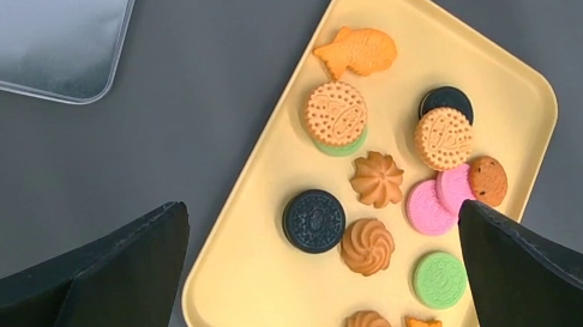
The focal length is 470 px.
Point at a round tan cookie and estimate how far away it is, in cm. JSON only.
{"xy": [445, 131], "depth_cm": 35.6}
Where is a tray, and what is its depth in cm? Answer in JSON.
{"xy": [266, 302], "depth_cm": 32.7}
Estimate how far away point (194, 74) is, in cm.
33.0
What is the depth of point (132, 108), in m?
0.32
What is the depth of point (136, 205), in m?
0.31
